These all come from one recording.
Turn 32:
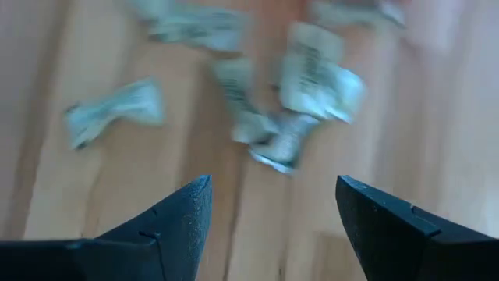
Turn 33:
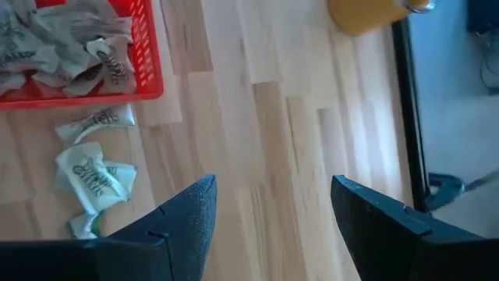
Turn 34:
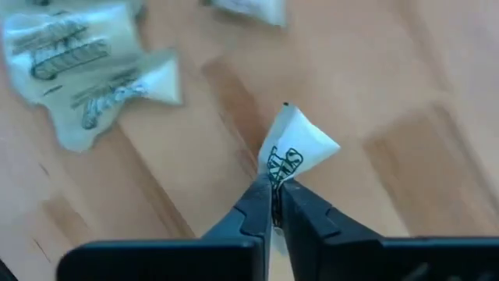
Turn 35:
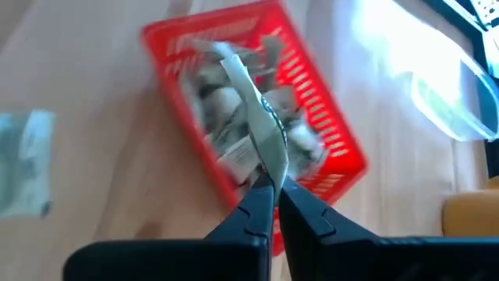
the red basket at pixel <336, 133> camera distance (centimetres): 20.4
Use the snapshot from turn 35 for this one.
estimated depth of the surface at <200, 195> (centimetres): 19.0
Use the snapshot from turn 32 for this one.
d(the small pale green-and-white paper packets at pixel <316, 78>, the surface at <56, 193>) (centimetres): 18.3
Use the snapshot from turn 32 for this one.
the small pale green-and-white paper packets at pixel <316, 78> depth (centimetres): 16.6
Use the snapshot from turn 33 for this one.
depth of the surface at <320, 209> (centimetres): 35.0
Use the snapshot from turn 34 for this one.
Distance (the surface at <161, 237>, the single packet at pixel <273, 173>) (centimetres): 6.4
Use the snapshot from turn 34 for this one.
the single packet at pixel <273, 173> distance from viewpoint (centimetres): 10.1
